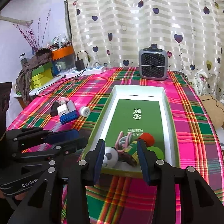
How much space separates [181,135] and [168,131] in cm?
3.0

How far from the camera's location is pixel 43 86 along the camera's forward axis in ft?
2.037

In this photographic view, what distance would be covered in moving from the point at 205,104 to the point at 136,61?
1.795 ft

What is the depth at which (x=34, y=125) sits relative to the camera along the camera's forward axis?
29.2 cm

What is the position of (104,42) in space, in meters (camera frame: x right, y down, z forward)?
(-0.067, -0.534, 0.685)

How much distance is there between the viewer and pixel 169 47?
1.734 ft

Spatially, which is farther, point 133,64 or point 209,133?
point 133,64

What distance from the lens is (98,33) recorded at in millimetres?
636

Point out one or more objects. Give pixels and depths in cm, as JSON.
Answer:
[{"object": "panda-faced ball", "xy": [110, 156], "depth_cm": 15.3}, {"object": "green floor", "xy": [149, 114], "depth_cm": 24.5}, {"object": "power strip", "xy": [86, 70], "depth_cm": 57.3}, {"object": "grey heater", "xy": [152, 64], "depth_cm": 36.3}, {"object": "small white round case", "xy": [85, 111], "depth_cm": 26.7}, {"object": "blue box", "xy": [69, 117], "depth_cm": 26.9}]

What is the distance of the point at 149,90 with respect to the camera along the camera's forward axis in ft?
0.972

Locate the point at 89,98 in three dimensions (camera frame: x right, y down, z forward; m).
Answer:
(-0.076, -0.047, 0.357)

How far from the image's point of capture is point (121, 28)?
53.7 cm

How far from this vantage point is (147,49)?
0.344 meters

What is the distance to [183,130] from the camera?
0.191 m

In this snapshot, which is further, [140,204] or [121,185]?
[121,185]

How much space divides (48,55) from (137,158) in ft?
2.916

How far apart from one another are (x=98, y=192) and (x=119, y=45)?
761 millimetres
